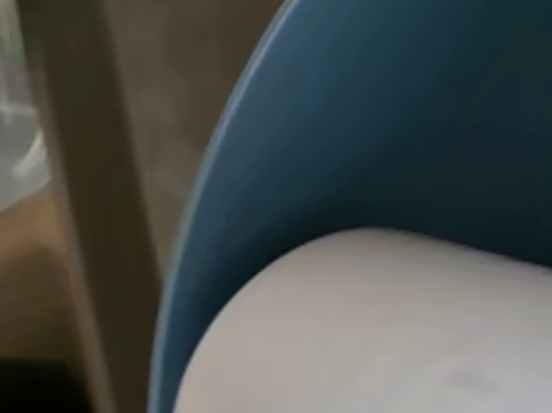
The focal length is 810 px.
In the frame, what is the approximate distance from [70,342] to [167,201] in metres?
0.050

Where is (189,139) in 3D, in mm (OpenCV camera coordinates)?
(-20, -15, 184)

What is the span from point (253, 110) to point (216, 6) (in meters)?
0.073

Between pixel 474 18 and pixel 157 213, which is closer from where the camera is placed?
pixel 474 18

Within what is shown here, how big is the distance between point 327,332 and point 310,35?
43 millimetres

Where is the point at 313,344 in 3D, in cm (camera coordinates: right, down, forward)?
(0.4, 1.6, 9.1)

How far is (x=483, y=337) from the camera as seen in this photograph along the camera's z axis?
0.262 feet

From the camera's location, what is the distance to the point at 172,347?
11.8 centimetres

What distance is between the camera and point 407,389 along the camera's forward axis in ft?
0.261

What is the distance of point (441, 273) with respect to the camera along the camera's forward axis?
0.298ft

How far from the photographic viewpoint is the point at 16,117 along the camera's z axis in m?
0.187

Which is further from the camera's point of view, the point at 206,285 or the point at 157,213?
the point at 157,213

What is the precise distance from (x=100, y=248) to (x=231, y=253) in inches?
3.22

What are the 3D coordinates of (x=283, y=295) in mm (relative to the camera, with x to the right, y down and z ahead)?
(1, 11, 100)

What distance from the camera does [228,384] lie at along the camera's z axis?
9.7 centimetres

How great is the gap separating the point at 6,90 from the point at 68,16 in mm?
27

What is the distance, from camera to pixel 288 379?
9.0 cm

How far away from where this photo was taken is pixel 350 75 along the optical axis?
11.9 cm

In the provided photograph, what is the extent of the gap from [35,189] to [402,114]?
12.0cm

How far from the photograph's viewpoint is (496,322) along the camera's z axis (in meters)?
0.081
